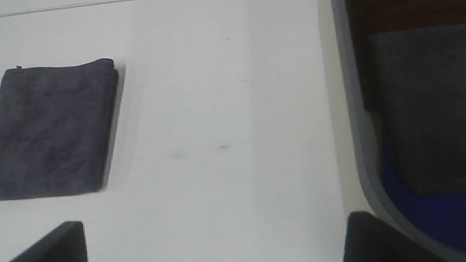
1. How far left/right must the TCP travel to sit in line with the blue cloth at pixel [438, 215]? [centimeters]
Right by 21.4 centimeters.
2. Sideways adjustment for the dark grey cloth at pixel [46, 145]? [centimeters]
Left by 18.7 centimeters.
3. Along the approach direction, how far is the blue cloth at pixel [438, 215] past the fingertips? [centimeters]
21.8 centimeters.
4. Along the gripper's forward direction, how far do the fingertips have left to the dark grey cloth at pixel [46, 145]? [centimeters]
34.4 centimeters.
